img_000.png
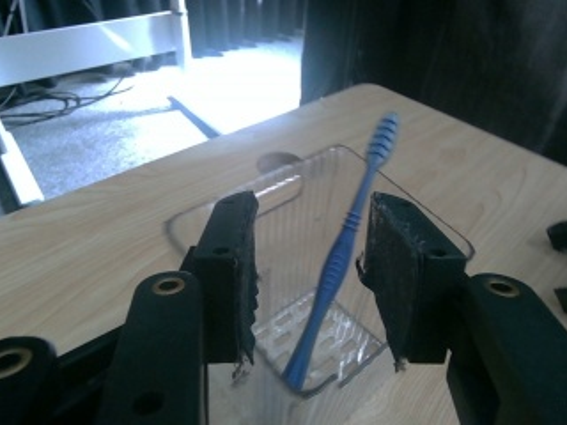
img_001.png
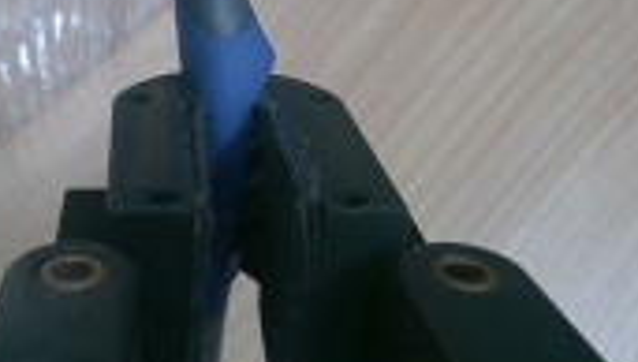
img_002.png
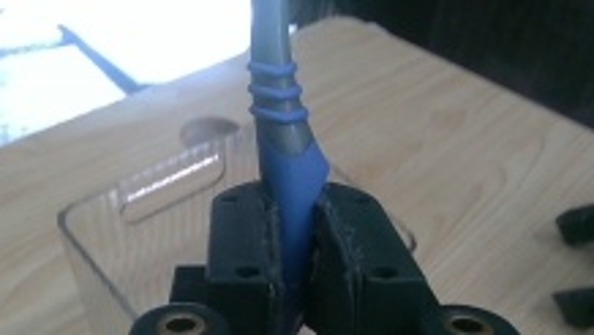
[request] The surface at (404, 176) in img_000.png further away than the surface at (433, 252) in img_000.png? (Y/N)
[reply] Y
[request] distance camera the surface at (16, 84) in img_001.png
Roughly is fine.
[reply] 0.20 metres
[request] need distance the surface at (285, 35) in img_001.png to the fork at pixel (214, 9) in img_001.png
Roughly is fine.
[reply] 0.16 metres
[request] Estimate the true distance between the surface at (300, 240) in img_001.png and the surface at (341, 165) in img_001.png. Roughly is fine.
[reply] 0.01 metres
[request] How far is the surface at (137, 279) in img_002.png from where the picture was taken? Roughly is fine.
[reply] 0.26 metres
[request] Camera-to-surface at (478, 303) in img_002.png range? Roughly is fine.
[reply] 0.35 metres
